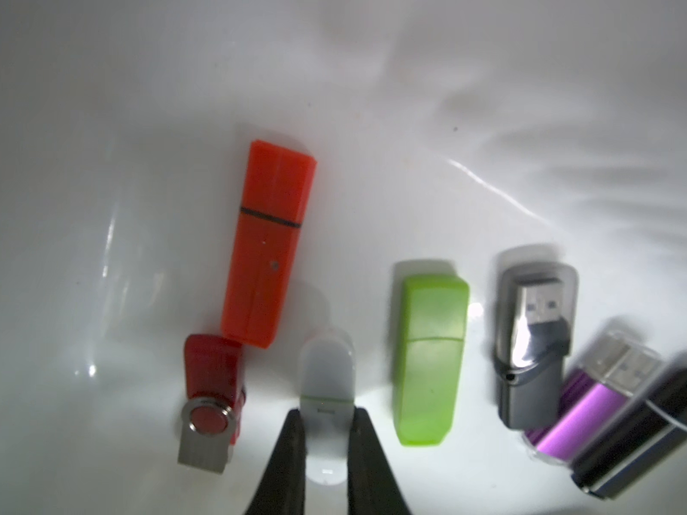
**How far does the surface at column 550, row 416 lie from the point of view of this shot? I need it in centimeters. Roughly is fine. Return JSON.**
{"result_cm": 10}

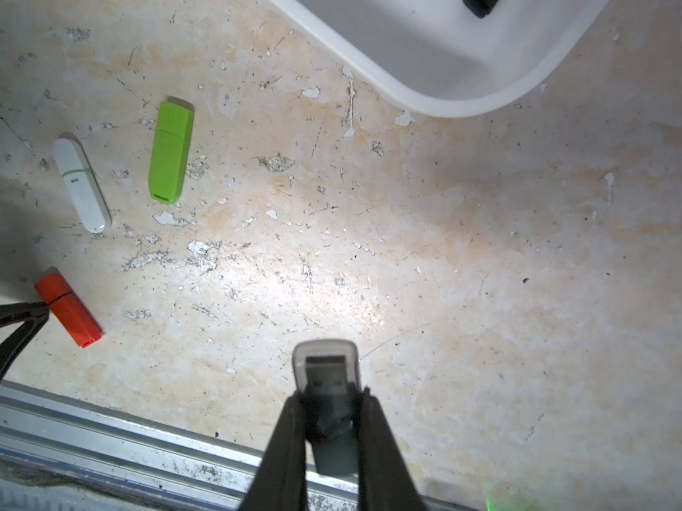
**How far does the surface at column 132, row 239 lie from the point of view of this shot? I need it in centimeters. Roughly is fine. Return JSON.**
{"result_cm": 20}

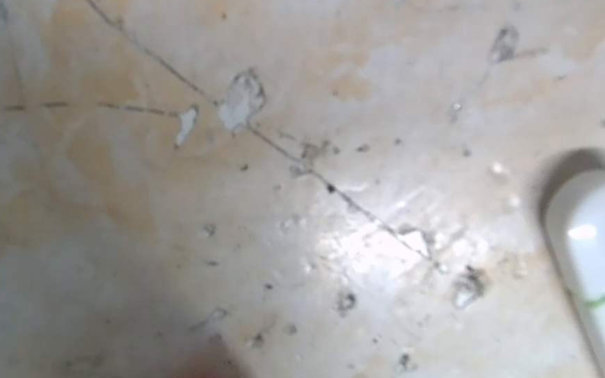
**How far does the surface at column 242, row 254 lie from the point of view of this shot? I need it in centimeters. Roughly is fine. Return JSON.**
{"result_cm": 9}

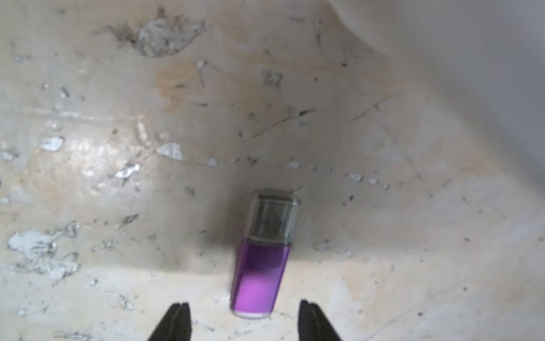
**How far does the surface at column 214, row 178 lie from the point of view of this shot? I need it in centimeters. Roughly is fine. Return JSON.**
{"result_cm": 9}

